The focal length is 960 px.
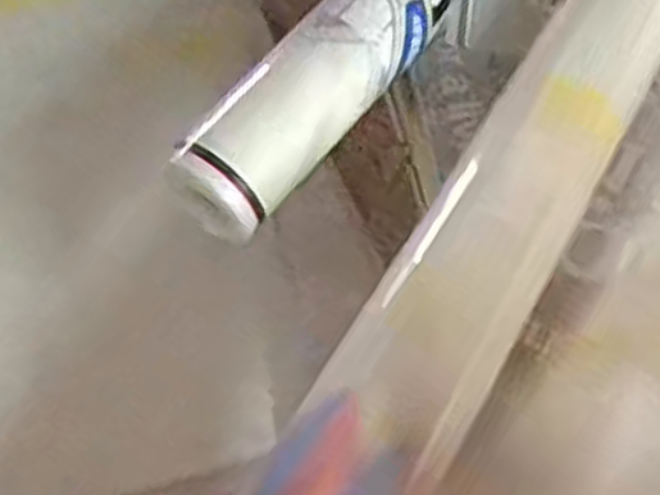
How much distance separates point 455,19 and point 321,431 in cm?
23.1

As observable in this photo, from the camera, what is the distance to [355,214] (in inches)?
22.83

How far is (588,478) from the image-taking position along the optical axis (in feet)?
1.06

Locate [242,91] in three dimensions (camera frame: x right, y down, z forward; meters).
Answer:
(-0.038, -0.070, 0.439)

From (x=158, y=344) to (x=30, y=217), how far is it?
152 mm

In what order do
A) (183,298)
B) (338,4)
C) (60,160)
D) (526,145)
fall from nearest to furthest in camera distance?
(526,145)
(338,4)
(183,298)
(60,160)

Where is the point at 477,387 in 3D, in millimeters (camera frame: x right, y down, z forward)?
(56, 53, 358)

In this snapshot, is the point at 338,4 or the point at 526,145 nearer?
the point at 526,145

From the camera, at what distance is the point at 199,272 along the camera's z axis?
559 millimetres

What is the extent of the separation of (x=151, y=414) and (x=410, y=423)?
26.0cm

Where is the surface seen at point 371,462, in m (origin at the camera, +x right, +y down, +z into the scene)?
(0.015, 0.074, 0.328)

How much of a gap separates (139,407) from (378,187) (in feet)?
0.62

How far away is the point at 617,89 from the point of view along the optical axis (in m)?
0.43

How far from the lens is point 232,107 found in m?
0.43

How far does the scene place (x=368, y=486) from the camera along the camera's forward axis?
32.6cm

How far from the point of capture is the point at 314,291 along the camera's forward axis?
0.58 meters

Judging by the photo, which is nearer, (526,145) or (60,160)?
(526,145)

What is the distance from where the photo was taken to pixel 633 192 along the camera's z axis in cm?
42.8

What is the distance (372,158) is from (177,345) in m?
0.16

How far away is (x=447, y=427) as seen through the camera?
347 mm

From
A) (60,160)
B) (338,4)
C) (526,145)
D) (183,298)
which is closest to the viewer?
(526,145)

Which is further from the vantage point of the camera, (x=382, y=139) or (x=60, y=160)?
(x=60, y=160)

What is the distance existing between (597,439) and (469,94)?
0.709 feet
